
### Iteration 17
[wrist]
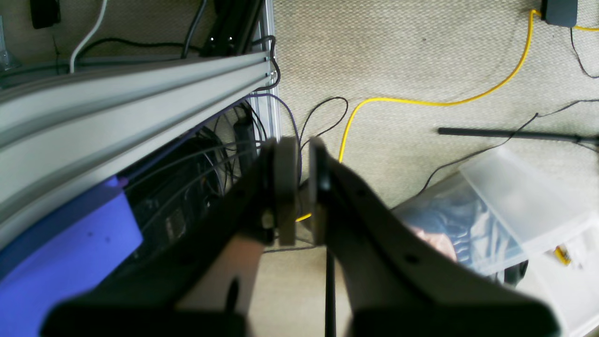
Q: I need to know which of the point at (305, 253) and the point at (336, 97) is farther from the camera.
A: The point at (305, 253)
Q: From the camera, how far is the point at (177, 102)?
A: 24.1 centimetres
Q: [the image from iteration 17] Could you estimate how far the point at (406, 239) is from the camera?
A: 6.4 centimetres
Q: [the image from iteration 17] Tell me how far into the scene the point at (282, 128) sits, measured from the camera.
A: 66.8 centimetres

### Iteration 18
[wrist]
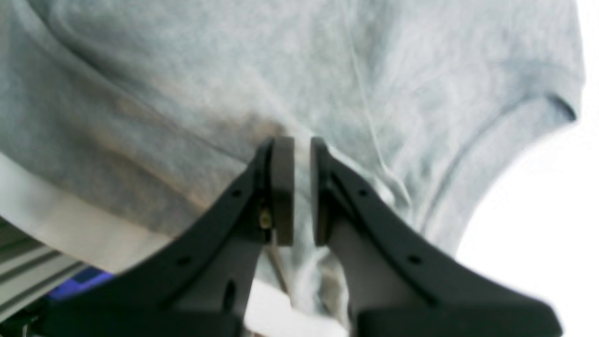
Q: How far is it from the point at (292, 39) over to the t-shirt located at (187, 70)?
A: 6.5 centimetres
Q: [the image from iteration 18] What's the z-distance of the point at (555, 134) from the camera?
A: 19.0 centimetres
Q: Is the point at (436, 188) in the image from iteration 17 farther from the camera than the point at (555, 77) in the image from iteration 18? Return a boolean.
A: True
